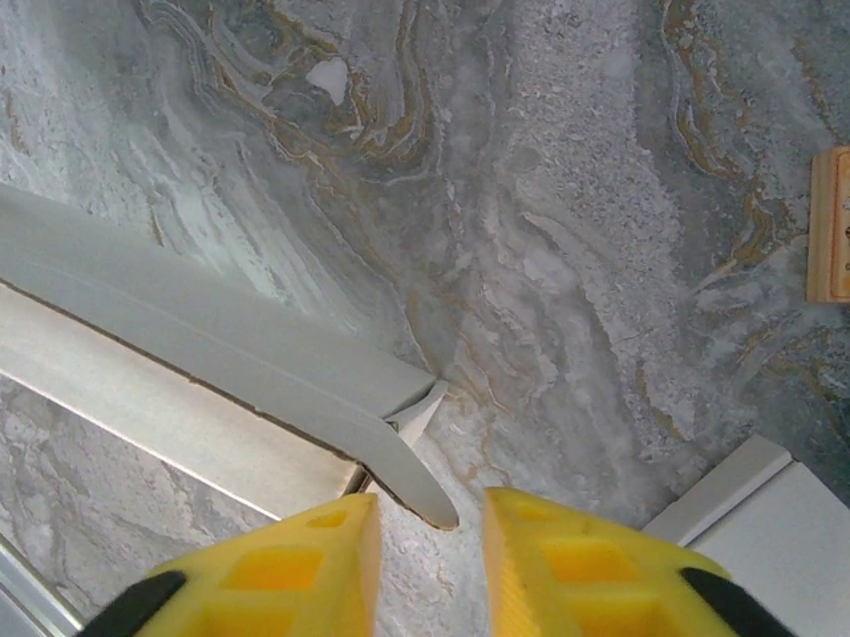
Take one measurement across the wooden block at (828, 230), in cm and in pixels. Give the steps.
Actual span ≈ 5.9 cm
Edges: (828, 151), (828, 301)
Span in pixels = 301 - 151 = 150 px
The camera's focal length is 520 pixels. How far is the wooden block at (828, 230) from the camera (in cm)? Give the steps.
Depth = focal length · actual span / span in pixels = 520 · 5.9 / 150 = 20.5 cm
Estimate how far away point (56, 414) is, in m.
0.265
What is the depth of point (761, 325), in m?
0.215
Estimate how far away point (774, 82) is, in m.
0.211
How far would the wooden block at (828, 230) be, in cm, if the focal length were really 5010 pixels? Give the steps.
Depth = focal length · actual span / span in pixels = 5010 · 5.9 / 150 = 197.1 cm
